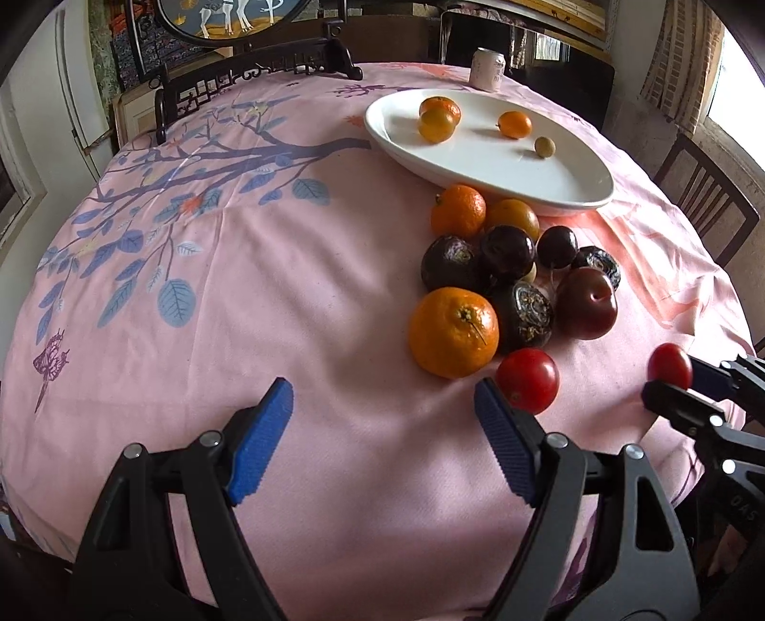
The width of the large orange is 0.04 metres.
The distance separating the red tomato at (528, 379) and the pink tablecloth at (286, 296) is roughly 0.13 metres.
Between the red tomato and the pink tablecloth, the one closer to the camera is the red tomato.
